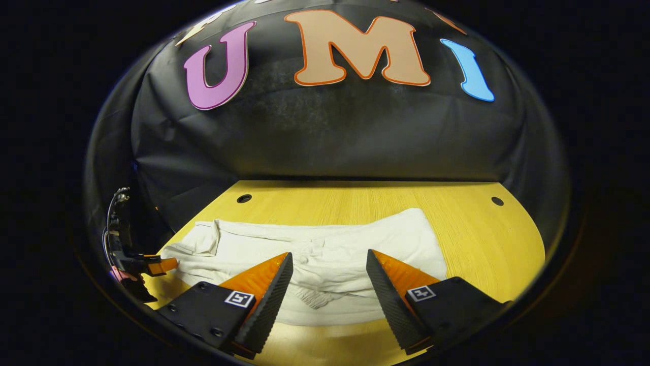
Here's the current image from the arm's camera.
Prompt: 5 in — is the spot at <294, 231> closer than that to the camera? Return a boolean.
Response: false

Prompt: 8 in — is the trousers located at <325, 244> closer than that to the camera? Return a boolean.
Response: false

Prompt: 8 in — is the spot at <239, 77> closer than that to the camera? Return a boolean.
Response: false

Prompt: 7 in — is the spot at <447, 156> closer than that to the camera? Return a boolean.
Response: false

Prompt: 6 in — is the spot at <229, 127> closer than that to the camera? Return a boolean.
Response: false

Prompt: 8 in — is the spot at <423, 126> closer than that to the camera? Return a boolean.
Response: false

